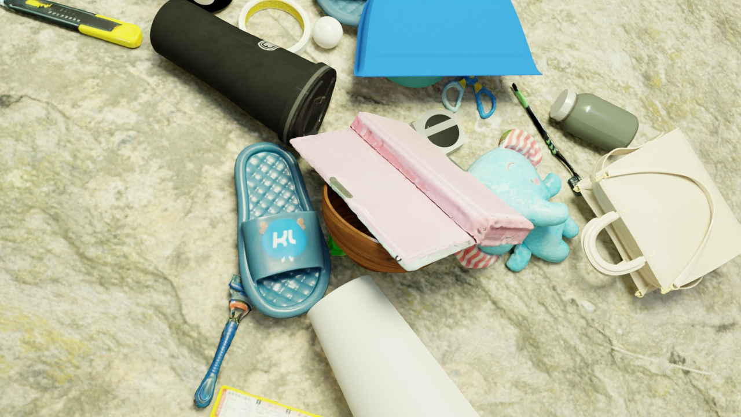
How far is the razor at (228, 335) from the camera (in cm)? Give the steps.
Edges: (240, 278), (201, 408)
True size parallel to the image plane ≈ 14.6 cm
Size in the image = √((240 - 201)² + (408 - 278)²) = 136 px
Focal length ≈ 530 px
Distance from the camera = focal length · true size / size in the image = 530 · 14.6 / 136 = 56.9 cm
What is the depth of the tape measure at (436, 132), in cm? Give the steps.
Edges: (426, 112), (454, 151)
True size parallel to the image plane ≈ 6.3 cm
Size in the image = √((454 - 426)² + (151 - 112)²) = 48 px
Distance from the camera = focal length · true size / size in the image = 530 · 6.3 / 48 = 69.6 cm
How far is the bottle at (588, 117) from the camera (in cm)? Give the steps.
Edges: (555, 100), (632, 139)
True size parallel to the image plane ≈ 12.1 cm
Size in the image = √((632 - 555)² + (139 - 100)²) = 86 px
Distance from the camera = focal length · true size / size in the image = 530 · 12.1 / 86 = 74.6 cm
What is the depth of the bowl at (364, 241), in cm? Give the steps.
Edges: (323, 186), (403, 272)
True size parallel to the image plane ≈ 12.7 cm
Size in the image = √((403 - 323)² + (272 - 186)²) = 117 px
Distance from the camera = focal length · true size / size in the image = 530 · 12.7 / 117 = 57.5 cm
